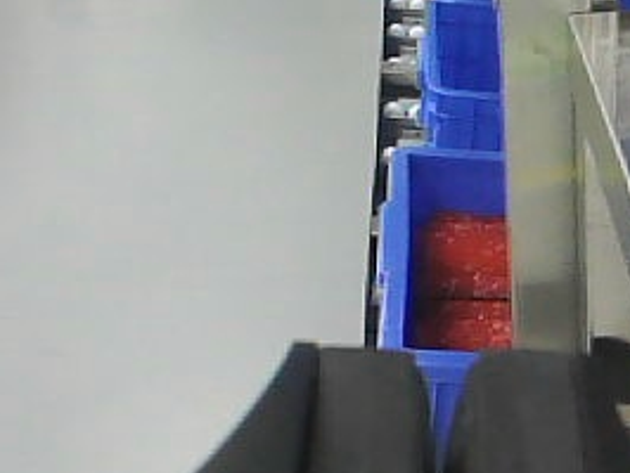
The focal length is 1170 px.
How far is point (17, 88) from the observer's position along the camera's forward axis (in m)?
2.56

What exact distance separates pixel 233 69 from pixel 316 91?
0.24 metres

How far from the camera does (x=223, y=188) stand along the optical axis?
6.790ft

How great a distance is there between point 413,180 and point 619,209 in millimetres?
621

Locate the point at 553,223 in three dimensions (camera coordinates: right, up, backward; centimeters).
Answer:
(13.9, 0.7, -67.7)

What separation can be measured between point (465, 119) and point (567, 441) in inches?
43.13

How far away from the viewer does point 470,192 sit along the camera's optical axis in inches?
42.13

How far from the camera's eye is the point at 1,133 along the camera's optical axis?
235.3cm

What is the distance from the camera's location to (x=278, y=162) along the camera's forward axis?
2.14 metres

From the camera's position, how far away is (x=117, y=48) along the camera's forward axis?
2720mm

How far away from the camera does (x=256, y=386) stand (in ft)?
5.13

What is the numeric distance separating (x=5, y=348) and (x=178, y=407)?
0.30 meters

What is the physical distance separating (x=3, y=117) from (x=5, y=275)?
64.4 cm

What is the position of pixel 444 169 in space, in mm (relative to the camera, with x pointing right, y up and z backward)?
(118, 62, -1062)

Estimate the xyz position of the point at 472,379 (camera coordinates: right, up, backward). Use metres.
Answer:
(0.015, -0.014, -0.113)

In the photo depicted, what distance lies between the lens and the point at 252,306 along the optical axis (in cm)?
173.3

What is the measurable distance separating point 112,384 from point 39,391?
9.4cm

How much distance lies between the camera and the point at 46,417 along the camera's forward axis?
1.54 meters
